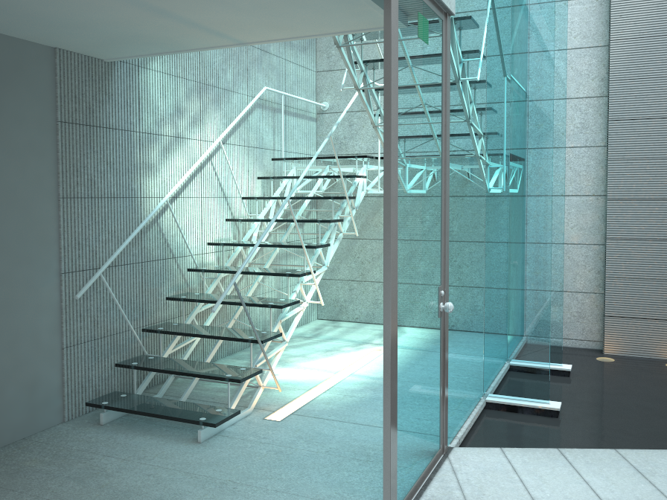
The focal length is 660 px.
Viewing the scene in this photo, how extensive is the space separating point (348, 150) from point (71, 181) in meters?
3.22

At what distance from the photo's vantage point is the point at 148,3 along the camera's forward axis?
2639mm

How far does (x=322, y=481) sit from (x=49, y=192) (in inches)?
79.3

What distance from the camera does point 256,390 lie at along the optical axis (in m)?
3.80

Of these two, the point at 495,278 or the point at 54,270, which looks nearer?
the point at 54,270

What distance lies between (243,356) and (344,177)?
1.56 metres

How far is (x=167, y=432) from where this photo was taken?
341 cm

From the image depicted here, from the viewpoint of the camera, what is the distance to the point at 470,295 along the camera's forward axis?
3.62 m

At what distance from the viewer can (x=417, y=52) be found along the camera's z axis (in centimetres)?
258

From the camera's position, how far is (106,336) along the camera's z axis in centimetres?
383

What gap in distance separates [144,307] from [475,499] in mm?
2358

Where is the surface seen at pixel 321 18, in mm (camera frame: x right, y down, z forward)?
(-54, -1026, 2891)

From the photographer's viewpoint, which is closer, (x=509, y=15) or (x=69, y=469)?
(x=69, y=469)

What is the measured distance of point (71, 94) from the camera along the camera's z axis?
351 centimetres

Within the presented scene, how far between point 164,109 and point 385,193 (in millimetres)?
2423

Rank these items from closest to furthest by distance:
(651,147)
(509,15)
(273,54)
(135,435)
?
(135,435) < (509,15) < (651,147) < (273,54)

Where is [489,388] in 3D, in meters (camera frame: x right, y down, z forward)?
(0.94, 0.84, 4.04)

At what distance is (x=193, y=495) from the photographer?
8.85 feet

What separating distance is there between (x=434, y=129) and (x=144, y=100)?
2058mm

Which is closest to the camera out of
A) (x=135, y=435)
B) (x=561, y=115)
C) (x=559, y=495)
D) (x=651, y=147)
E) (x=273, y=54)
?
(x=559, y=495)

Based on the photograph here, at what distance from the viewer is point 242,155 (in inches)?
203

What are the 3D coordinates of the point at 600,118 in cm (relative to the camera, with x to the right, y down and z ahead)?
(218, -107, 541)

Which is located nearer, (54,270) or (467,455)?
(467,455)
